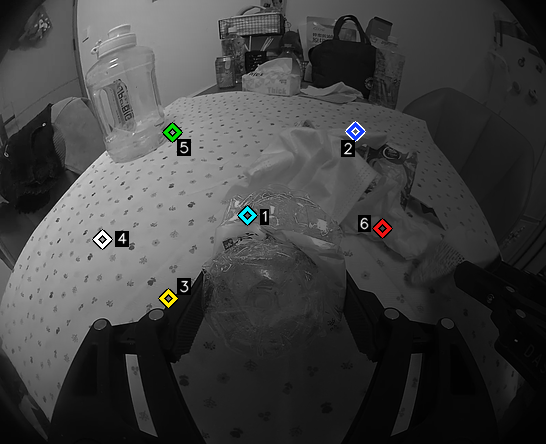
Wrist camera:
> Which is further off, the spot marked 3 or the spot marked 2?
spot marked 2
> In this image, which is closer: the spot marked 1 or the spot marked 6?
spot marked 1
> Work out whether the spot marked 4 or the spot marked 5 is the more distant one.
spot marked 5
